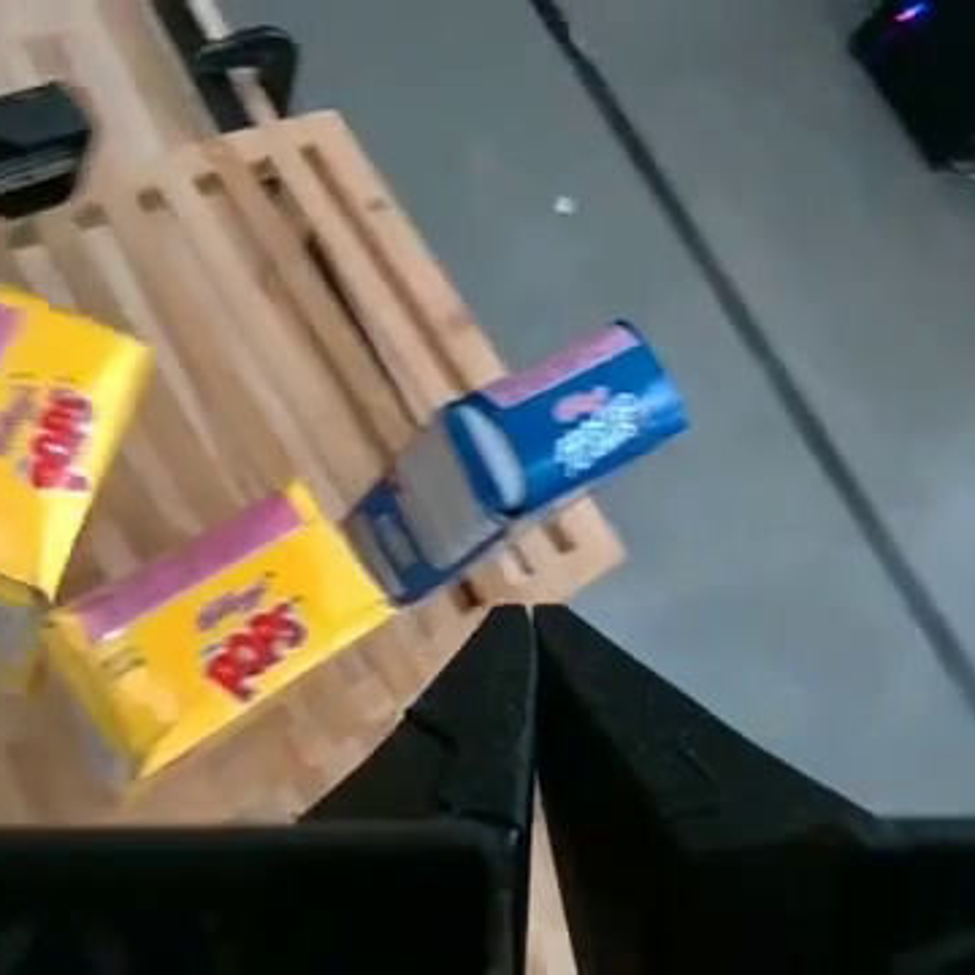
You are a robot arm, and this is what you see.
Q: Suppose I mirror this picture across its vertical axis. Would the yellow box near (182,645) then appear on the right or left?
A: right
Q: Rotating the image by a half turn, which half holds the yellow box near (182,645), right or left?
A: right
